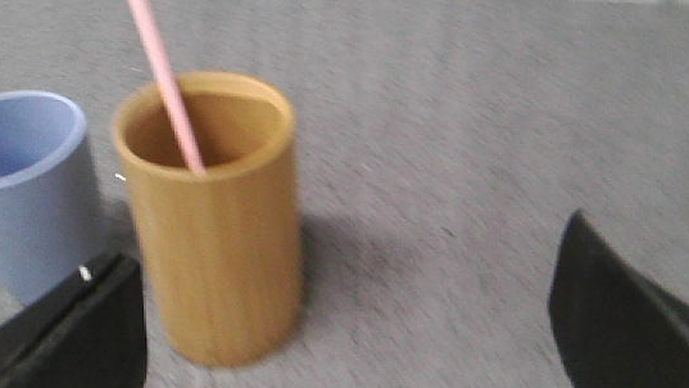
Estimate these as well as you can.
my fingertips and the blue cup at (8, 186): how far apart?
approximately 234 millimetres

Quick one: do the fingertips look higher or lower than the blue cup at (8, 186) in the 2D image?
lower

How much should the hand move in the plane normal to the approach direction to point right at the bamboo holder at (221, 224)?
52 millimetres left / 68 millimetres down

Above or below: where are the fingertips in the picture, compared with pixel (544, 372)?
above

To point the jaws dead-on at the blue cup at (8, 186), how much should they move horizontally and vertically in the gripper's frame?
153 millimetres left / 62 millimetres down

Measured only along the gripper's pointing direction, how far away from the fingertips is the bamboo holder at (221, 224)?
approximately 143 millimetres

